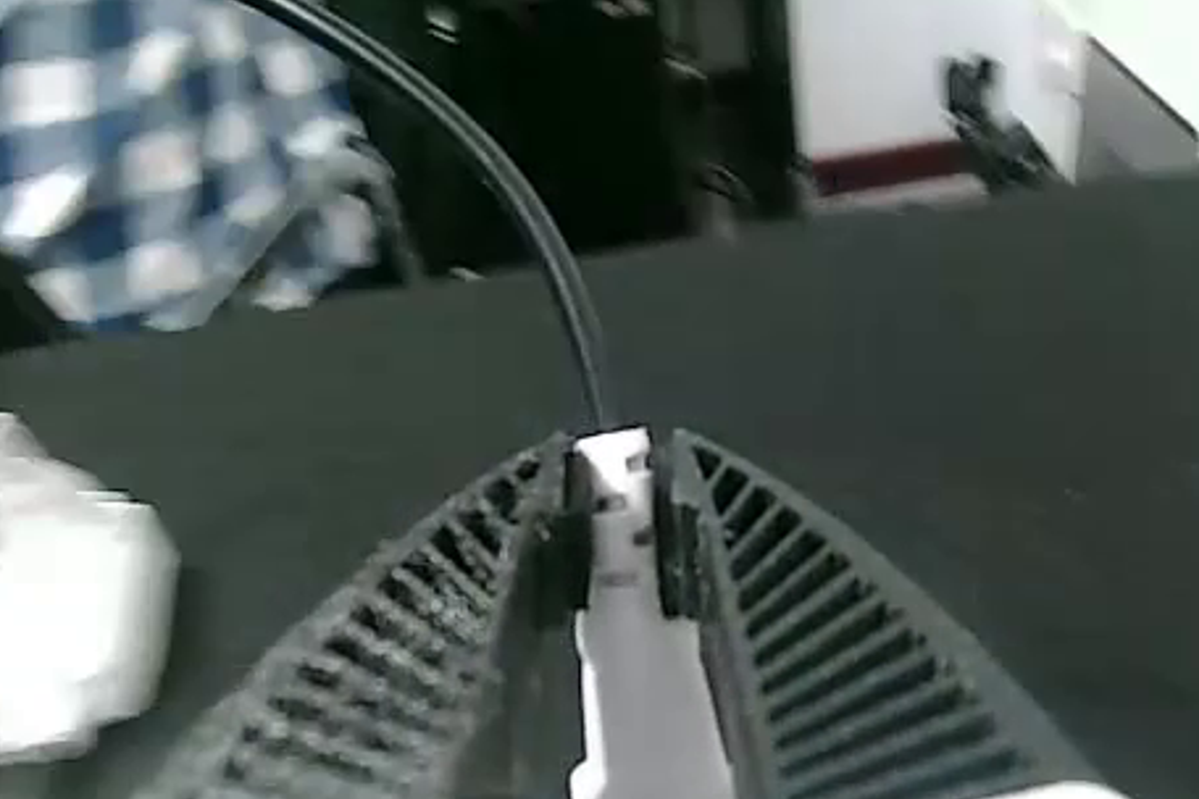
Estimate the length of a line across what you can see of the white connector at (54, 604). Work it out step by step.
Actual size ≈ 5.8 cm
Edges: (46, 456), (63, 755)
Size in pixels = sqrt((63 - 46)^2 + (755 - 456)^2) = 299 px
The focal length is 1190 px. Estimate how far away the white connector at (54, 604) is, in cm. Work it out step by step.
Depth = focal length * actual size / size in pixels = 1190 * 5.8 / 299 = 23.1 cm
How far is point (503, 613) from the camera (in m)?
0.104
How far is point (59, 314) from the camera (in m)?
0.543
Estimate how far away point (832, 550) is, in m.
0.109
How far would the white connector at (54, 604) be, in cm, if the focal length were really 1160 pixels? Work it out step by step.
Depth = focal length * actual size / size in pixels = 1160 * 5.8 / 299 = 22.5 cm
